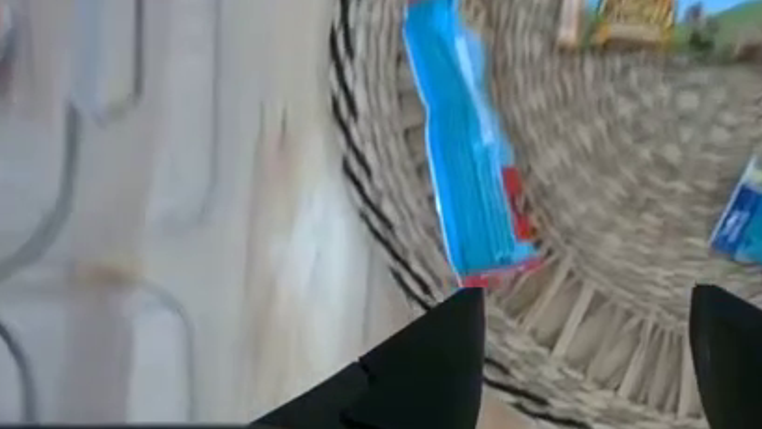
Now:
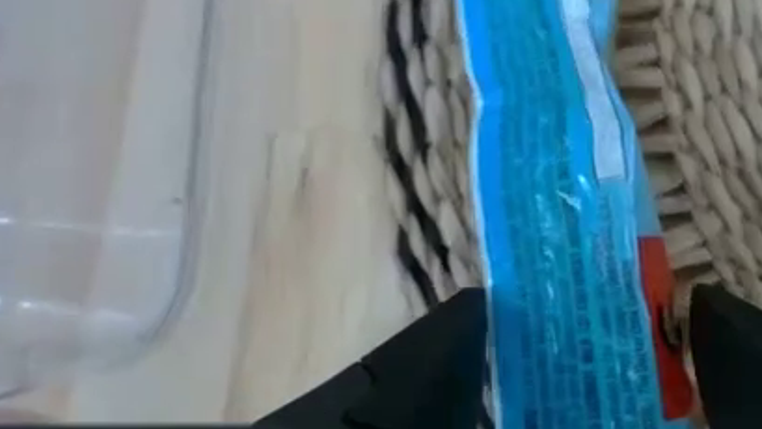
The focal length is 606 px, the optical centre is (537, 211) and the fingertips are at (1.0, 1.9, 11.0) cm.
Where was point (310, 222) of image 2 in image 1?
[288, 152]
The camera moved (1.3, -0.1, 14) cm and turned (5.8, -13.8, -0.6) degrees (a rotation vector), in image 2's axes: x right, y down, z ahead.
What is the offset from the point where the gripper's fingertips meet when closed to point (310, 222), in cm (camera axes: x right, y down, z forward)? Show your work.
In image 1: (288, 152)
Lens distortion: small
Corrected for the turn = (288, 152) rotated by (-5.8, 13.8, 0.6) degrees = (447, 214)
Shift in x = 447 - 310 = 137 px
Pixels from centre = 447 - 537 = -90 px
Depth = (focal length × move right - pixels from centre × move ahead) / shift = (606 × 1.3 - (-90) × 14) / 137 = (787.8 - (-1260)) / 137 = 2047.8 / 137 = 14.9 cm
Right of the camera = (x - centre x) × depth / focal length = (310 - 537) × 14.9 / 606 = -5.6 cm
Down from the camera = (y - centre y) × depth / focal length = (222 - 211) × 14.9 / 606 = 0.3 cm
Offset = (right, down, depth) - fingertips = (-5.6, 0.3, 14.9) - (1.0, 1.9, 11.0) = (-6.6, -1.6, 3.9) cm
Between the fingers? no
